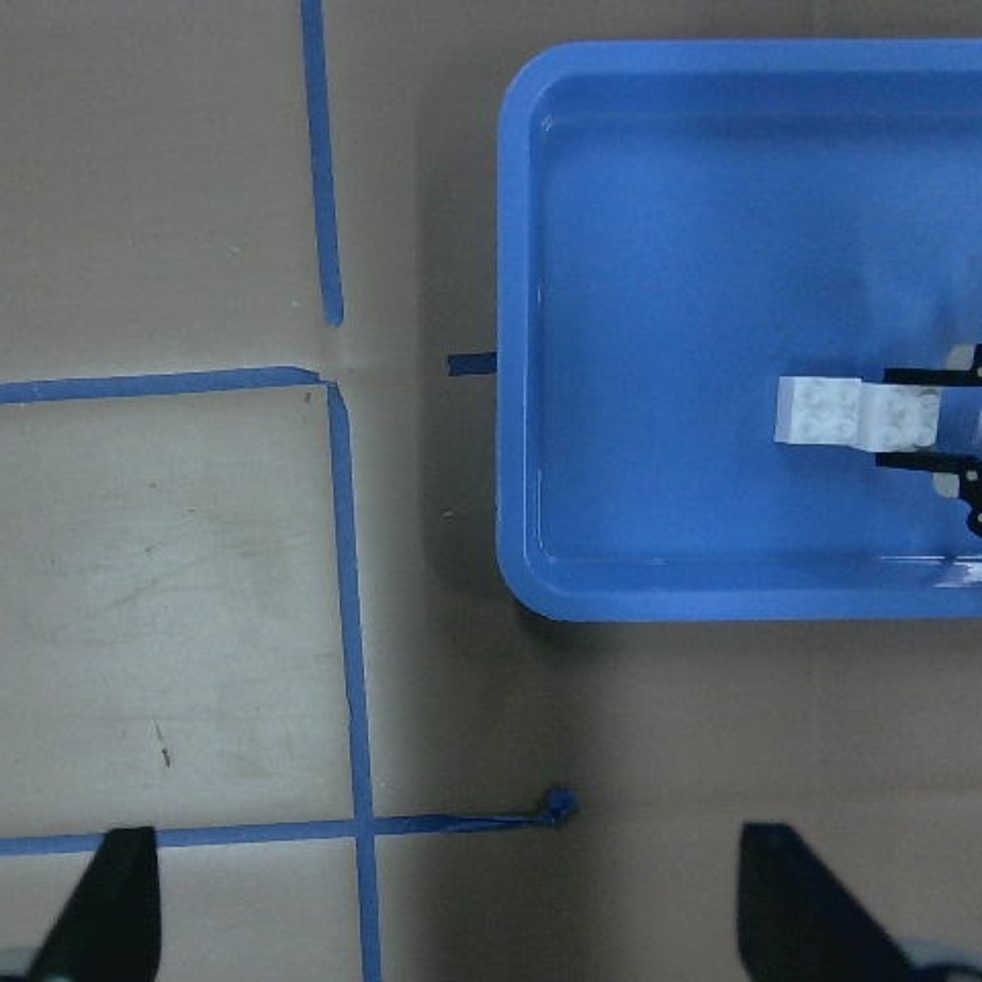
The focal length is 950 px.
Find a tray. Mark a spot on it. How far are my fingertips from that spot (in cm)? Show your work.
Where the fingertips would meet: pixel (453, 835), depth ≈ 16.0 cm
Tray: pixel (731, 215), depth ≈ 45.9 cm
Forward = object depth - fingertip depth = 45.9 - 16.0 = 29.9 cm
Right of the fingertips ≈ 15.8 cm
Down from the fingertips ≈ -19.3 cm
Straight-line distance = √(forward² + right² + down²) = √(29.9² + 15.8² + (-19.3)²) = 38.9 cm
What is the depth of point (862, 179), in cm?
45.7
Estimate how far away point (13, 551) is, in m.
0.486
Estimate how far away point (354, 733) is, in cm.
49.6
